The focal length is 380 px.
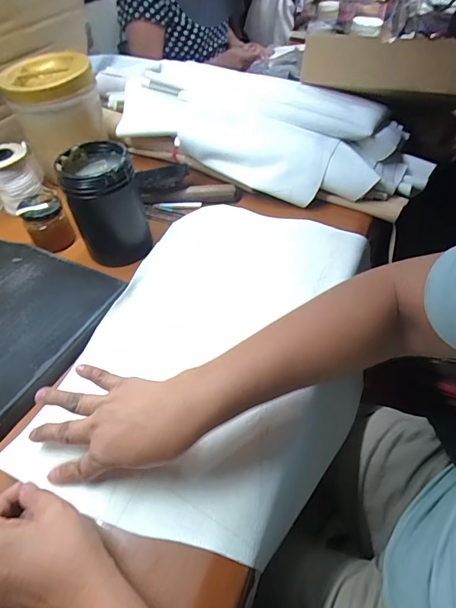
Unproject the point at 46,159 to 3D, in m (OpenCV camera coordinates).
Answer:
(-0.308, -0.245, 0.639)

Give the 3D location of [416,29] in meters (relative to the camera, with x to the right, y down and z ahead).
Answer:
(0.551, -0.805, 1.104)

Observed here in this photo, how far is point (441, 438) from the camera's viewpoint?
45.1 centimetres

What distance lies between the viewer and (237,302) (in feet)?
1.65

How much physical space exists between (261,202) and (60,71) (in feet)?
1.23

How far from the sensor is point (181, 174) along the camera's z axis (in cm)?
59.6

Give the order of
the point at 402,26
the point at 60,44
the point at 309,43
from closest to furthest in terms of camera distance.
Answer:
the point at 309,43 < the point at 60,44 < the point at 402,26

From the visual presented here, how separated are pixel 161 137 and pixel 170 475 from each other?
541 millimetres

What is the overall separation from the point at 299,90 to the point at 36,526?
70.3 centimetres

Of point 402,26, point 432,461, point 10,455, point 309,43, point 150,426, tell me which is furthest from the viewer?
point 402,26

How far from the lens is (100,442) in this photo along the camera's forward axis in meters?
0.31

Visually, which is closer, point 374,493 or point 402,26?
point 374,493

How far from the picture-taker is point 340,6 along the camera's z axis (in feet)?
3.77

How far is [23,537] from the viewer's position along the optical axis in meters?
0.27

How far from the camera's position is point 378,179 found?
55.2 centimetres

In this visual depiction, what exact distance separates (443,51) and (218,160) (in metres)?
0.37

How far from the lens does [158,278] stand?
1.660ft

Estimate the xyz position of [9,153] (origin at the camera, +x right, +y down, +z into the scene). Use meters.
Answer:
(-0.338, -0.233, 0.584)

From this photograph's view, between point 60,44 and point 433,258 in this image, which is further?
point 60,44

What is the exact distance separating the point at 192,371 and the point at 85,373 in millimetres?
121

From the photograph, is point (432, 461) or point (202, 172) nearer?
point (432, 461)

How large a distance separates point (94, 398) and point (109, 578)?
0.459 ft

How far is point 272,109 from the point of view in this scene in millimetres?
606
